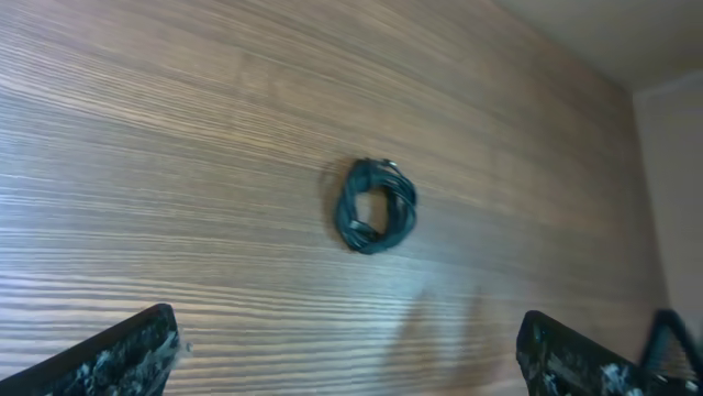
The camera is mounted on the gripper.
Q: does pixel (x=241, y=259) exceed 40 centimetres in distance from the camera
Write 1 for yes and 0 for no.
A: 0
Q: How far is pixel (x=526, y=253) from where the picture was taken in cm?
A: roughly 52.5 centimetres
Q: Which is nearer in depth, pixel (x=277, y=33) or pixel (x=133, y=146)?
A: pixel (x=133, y=146)
Q: Could you estimate how far pixel (x=580, y=145) is from the camera in cm?
A: roughly 68.6 centimetres
Q: What is the depth value of pixel (x=272, y=129) in cm?
A: roughly 34.7 centimetres
Q: What distance is pixel (x=312, y=195) from the camera at in cm?
A: roughly 35.6 centimetres
